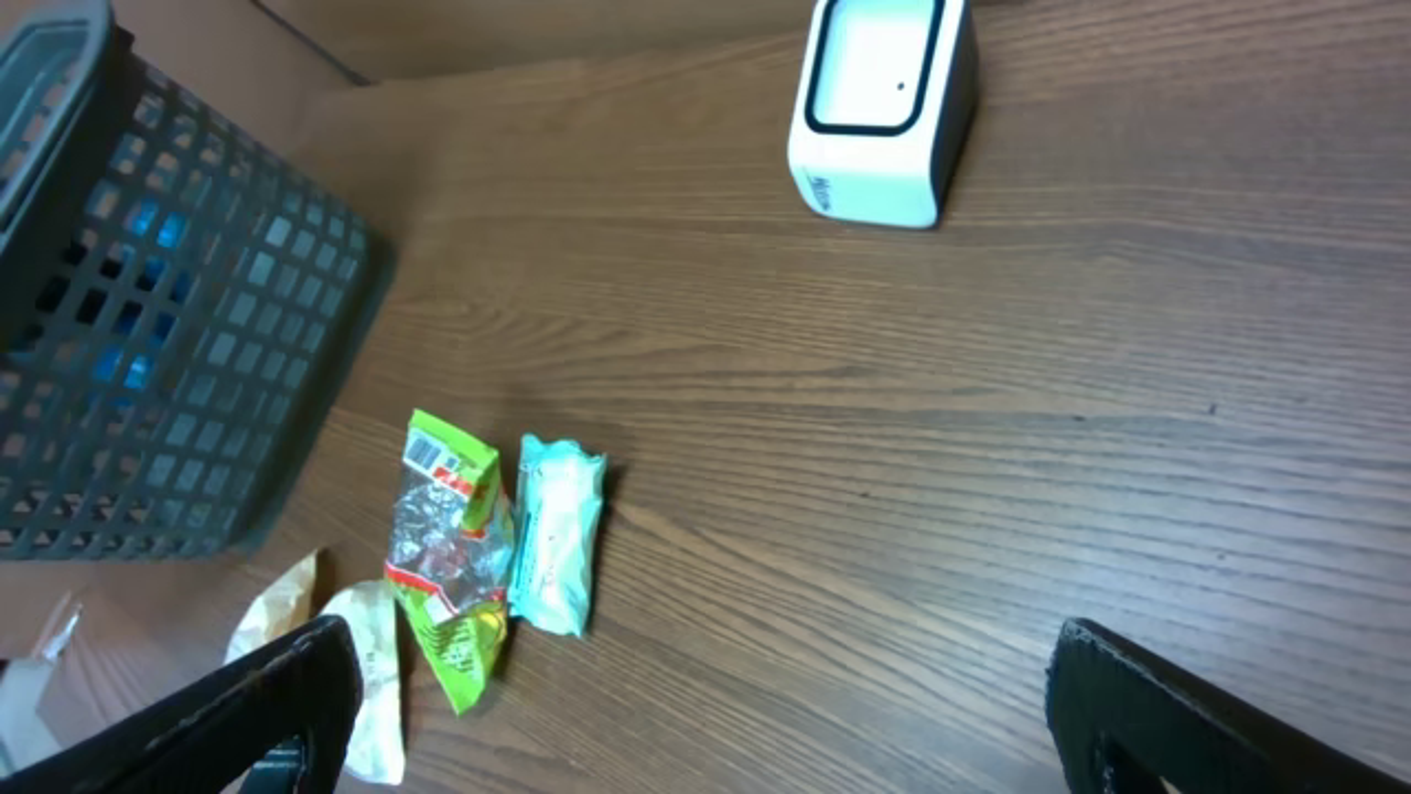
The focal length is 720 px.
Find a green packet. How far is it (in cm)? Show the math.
Position in the image: (453, 526)
Endpoints: (439, 680), (461, 430)
Apparent span = √((461 - 439)² + (680 - 430)²) = 251 px
True span ≈ 17.1 cm
Distance = focal length × true span / apparent span = 720 × 17.1 / 251 = 49.1 cm
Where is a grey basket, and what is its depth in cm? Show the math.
Position in the image: (192, 272)
Endpoints: (195, 98), (195, 554)
Apparent span = 554 - 98 = 456 px
True span ≈ 37.7 cm
Distance = focal length × true span / apparent span = 720 × 37.7 / 456 = 59.5 cm
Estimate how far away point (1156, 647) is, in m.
0.315
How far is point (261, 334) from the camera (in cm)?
60.5
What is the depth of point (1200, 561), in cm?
31.7
